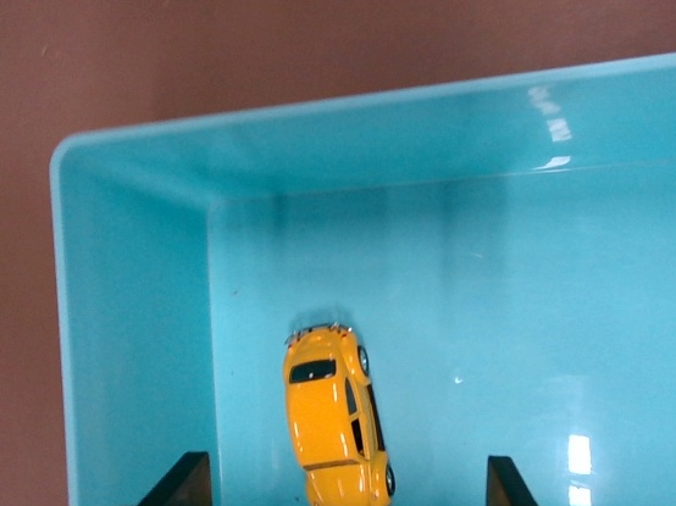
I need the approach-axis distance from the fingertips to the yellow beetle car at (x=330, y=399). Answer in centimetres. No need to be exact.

Approximately 7 centimetres.

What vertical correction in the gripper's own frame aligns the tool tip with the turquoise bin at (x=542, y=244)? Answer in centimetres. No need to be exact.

Up by 8 centimetres.

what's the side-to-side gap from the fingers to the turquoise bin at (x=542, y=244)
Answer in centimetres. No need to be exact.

Right by 9 centimetres.

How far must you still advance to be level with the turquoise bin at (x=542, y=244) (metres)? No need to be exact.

Approximately 0.09 metres.

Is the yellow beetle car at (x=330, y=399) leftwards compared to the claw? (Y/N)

Y.

